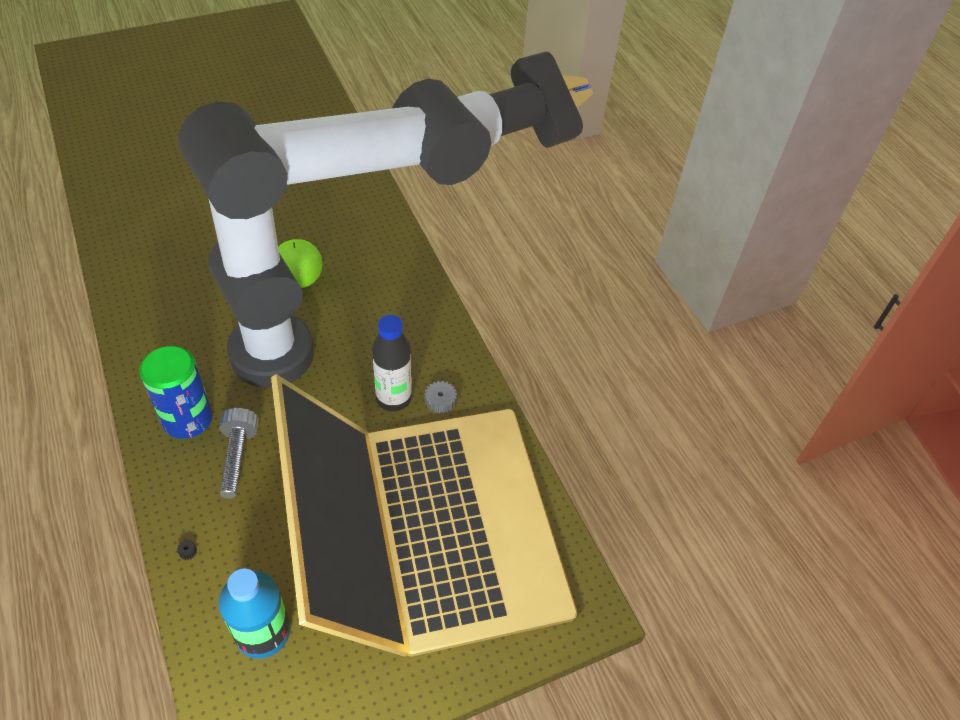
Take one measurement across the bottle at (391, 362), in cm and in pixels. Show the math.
Actual size ~ 4.7 cm
Edge pixels: (373, 363), (410, 362)
Apparent size = sqrt((410 - 373)**2 + (363 - 362)**2) = 37 px
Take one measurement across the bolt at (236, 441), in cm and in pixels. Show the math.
Actual size ~ 11.9 cm
Edge pixels: (228, 497), (241, 408)
Apparent size = sqrt((241 - 228)**2 + (497 - 408)**2) = 90 px
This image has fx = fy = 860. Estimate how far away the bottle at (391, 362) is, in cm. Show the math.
Distance from the camera = focal length * actual size / apparent size = 860 * 4.7 / 37 = 109.2 cm
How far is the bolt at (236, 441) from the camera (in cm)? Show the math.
Distance from the camera = focal length * actual size / apparent size = 860 * 11.9 / 90 = 113.7 cm
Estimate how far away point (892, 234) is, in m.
2.835
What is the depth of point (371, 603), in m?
0.940
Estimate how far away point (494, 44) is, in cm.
339.7
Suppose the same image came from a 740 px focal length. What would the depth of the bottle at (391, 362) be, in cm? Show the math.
Distance from the camera = focal length * actual size / apparent size = 740 * 4.7 / 37 = 94.0 cm
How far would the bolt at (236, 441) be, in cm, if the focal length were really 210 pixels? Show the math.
Distance from the camera = focal length * actual size / apparent size = 210 * 11.9 / 90 = 27.8 cm
